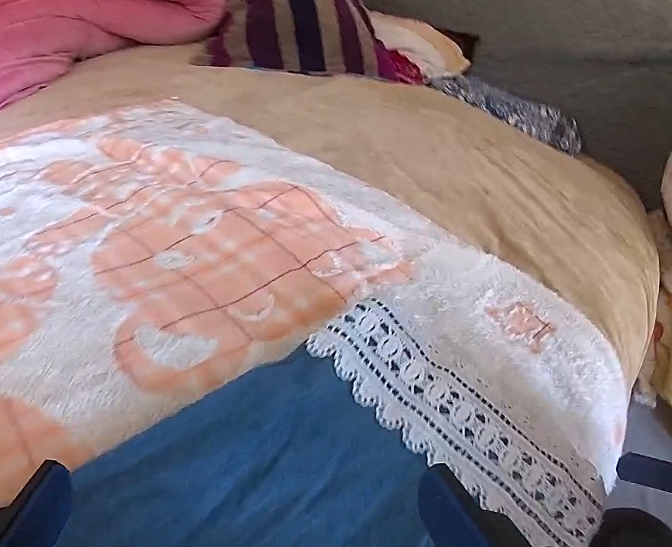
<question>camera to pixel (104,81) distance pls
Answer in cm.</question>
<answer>about 68.6 cm</answer>
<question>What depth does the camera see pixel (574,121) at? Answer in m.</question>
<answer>about 0.978 m</answer>
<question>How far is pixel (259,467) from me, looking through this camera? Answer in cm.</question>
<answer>about 18.6 cm</answer>
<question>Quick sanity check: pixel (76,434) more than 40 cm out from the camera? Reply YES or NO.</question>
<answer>NO</answer>
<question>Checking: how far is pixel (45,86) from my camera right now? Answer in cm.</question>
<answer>about 66.9 cm</answer>
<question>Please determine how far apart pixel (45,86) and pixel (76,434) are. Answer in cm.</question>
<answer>about 80.5 cm</answer>
